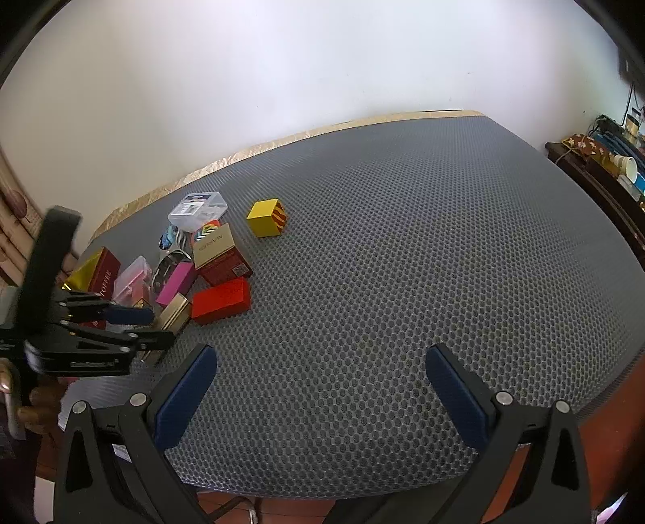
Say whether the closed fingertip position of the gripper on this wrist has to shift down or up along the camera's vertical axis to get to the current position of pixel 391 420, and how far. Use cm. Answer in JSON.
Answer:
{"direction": "down", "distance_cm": 6.5}

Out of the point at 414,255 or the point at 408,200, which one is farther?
the point at 408,200

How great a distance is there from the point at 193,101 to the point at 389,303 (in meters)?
0.575

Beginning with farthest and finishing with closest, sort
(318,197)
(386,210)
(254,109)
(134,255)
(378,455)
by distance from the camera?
(254,109) → (134,255) → (318,197) → (386,210) → (378,455)

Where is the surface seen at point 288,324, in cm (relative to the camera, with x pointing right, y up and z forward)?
(-2.9, -4.4, 21.5)

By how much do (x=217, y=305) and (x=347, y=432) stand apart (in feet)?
0.533

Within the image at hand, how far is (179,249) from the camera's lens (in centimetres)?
29.5

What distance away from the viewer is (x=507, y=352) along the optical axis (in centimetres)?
14.9

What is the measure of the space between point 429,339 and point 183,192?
1.794ft

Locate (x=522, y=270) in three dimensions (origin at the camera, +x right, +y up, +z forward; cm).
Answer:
(19.4, 0.3, 18.2)

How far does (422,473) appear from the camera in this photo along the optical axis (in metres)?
0.115

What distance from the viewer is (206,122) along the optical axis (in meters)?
0.451

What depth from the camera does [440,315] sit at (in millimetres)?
184

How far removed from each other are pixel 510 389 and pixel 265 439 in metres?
0.189

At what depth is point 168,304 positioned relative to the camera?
0.775ft

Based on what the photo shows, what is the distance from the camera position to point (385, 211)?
27.2 cm

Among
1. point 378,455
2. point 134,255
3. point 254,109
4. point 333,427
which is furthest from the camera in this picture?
point 254,109

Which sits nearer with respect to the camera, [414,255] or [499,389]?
[499,389]

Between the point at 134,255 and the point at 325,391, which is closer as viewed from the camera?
the point at 325,391

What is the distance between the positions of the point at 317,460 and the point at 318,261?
182 mm

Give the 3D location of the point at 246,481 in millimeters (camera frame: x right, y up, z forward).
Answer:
(-58, -159, 134)

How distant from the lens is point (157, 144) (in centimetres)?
46.0

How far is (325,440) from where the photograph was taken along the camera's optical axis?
147 millimetres

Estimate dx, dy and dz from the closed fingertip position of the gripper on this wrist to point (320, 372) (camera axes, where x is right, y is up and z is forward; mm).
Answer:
(-2, -40, 53)

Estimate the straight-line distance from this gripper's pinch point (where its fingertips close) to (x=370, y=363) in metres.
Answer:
0.068

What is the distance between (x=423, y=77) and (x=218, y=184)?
51.8 centimetres

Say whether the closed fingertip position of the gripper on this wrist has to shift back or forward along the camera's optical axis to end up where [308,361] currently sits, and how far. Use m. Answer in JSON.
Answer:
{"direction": "forward", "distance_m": 0.059}
